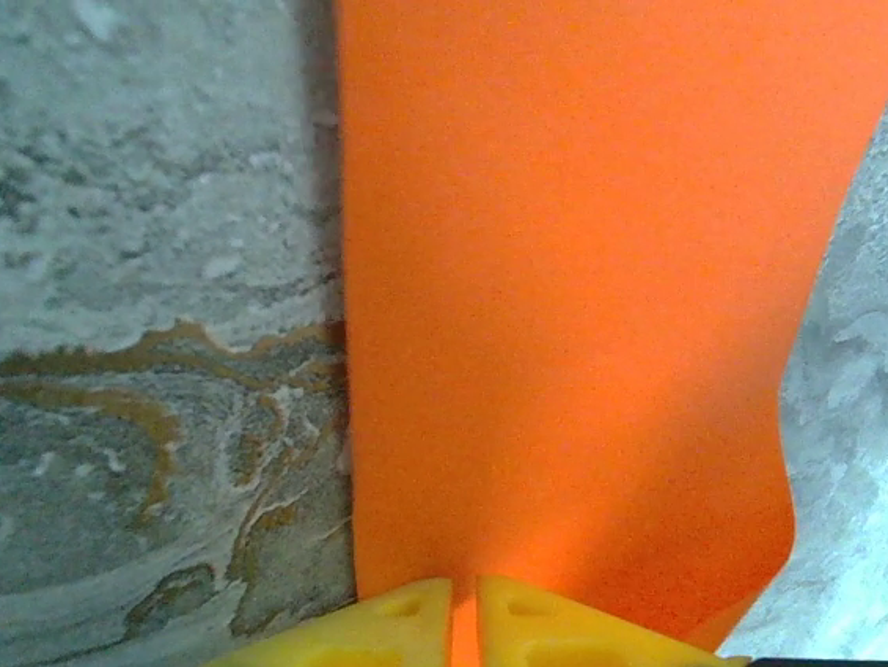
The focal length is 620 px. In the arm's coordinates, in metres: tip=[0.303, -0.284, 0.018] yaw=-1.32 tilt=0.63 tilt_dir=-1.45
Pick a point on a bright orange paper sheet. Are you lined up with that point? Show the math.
Bright orange paper sheet: pixel (593, 187)
Where the gripper would land, going straight down: (451, 599)
Offset right in the picture: about 0.019 m
Offset up in the picture: about 0.059 m
Picture right, in the arm's axes = (cos(yaw), sin(yaw)) = (cos(-1.32), sin(-1.32)) = (0.248, -0.969)
Picture up, in the arm's axes = (-sin(yaw), cos(yaw)) = (0.969, 0.248)
Move = offset right * picture right + offset up * picture up = 0.019 * (0.248, -0.969) + 0.059 * (0.969, 0.248) = (0.062, -0.004) m
Goal = tip + move = (0.303, -0.284) + (0.062, -0.004) = (0.365, -0.288) m
Distance to move = sqrt(0.062^2 + (-0.004)^2) = 0.062 m
Lined up (within 0.02 m)? 0.062 >= 0.02, so no
